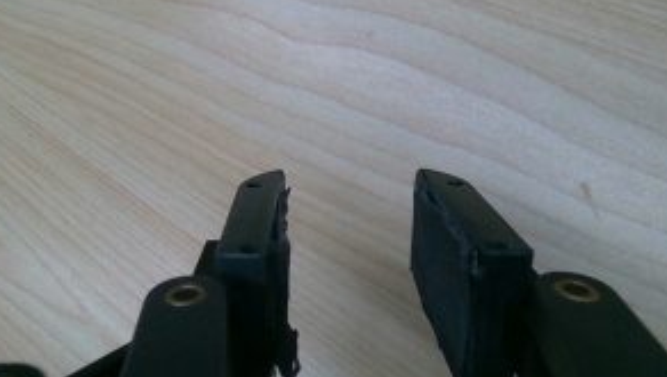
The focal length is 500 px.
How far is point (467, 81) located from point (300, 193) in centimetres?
5.8

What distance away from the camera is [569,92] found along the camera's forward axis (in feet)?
0.453

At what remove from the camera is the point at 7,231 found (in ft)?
0.509

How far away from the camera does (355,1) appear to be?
15.7cm

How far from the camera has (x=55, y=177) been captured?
0.517 feet

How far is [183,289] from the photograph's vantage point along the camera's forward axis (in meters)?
0.071

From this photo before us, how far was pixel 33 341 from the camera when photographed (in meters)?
0.143

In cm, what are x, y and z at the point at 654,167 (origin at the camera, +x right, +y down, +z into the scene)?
(8.1, -0.5, 12.9)

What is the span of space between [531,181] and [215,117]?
0.306 ft

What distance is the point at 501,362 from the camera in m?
0.077

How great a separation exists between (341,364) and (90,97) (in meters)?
0.120

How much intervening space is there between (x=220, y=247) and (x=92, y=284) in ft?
0.301

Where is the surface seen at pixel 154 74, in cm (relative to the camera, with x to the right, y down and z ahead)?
(-6.0, -3.8, 16.2)

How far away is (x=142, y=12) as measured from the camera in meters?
0.170

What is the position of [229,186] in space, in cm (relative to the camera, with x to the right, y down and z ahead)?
(-3.1, -0.1, 14.6)

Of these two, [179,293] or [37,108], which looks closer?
[179,293]

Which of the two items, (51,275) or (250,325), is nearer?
(250,325)

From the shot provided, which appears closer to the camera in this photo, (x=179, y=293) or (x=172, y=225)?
(x=179, y=293)

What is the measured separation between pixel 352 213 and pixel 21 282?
105 millimetres

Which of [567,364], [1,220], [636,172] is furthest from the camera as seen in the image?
[1,220]

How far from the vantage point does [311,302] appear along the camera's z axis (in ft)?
0.437

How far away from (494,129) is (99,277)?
0.402ft

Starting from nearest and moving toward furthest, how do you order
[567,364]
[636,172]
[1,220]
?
[567,364] → [636,172] → [1,220]
